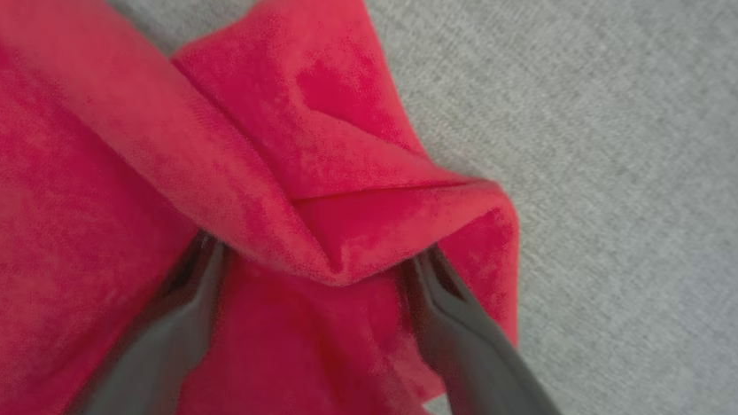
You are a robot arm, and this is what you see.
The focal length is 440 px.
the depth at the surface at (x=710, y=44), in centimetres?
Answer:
12 cm
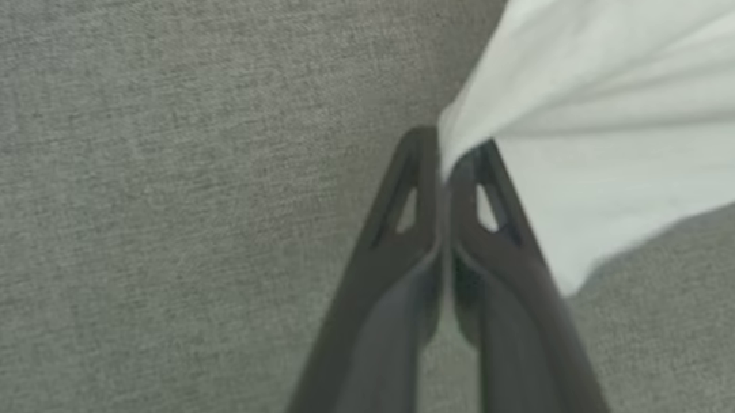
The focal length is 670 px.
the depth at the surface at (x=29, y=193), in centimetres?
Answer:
16 cm
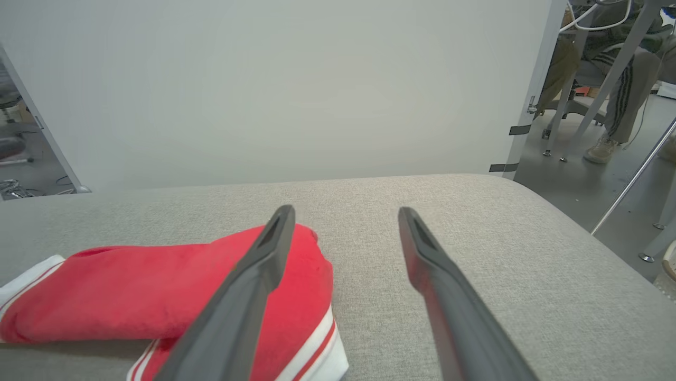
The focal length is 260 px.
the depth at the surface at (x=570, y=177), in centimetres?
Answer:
118 cm
